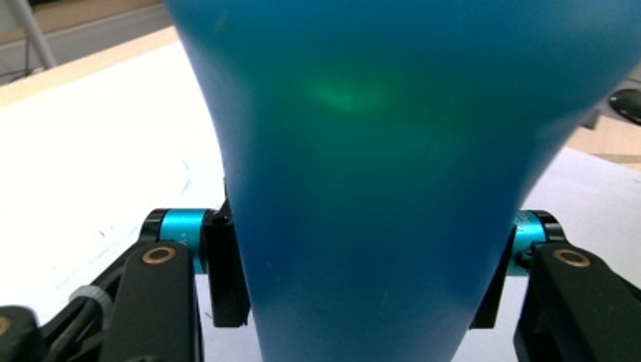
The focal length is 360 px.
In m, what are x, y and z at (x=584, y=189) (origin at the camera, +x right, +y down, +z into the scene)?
(0.187, 0.006, 0.258)

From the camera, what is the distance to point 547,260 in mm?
72

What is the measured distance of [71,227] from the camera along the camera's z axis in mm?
210

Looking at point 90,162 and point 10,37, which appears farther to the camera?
point 10,37

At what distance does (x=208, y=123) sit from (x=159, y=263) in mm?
246

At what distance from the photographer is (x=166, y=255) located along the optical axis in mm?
72

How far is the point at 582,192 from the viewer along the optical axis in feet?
0.837

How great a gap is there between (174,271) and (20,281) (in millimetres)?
176

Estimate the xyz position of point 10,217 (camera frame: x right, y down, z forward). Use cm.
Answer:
(-18.9, 2.2, 21.2)

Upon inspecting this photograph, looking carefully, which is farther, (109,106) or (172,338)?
(109,106)

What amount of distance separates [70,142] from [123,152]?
0.046 metres

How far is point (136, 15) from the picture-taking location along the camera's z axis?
2391 millimetres

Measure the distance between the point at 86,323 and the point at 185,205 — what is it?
169mm

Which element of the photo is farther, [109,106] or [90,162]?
[109,106]

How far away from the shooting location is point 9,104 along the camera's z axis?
1.115 ft

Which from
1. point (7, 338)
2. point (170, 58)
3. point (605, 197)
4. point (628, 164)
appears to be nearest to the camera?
point (7, 338)

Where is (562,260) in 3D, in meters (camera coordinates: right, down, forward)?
(0.048, 0.016, 0.073)

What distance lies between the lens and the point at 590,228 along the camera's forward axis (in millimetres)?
230

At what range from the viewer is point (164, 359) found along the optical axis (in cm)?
4.7

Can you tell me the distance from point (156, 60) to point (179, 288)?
384 millimetres

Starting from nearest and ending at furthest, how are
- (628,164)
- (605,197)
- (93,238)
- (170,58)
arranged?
(93,238), (605,197), (628,164), (170,58)

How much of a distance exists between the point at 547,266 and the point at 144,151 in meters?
0.267

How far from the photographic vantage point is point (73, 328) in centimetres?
6.2
